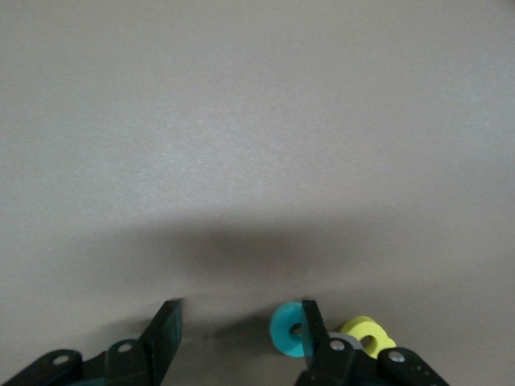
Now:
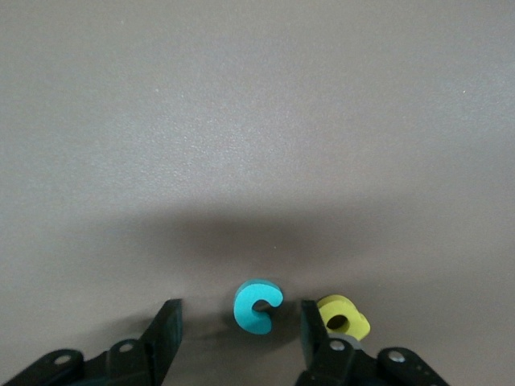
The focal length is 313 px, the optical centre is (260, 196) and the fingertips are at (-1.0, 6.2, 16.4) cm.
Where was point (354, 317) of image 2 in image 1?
[381, 336]
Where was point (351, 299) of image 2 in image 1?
[376, 320]
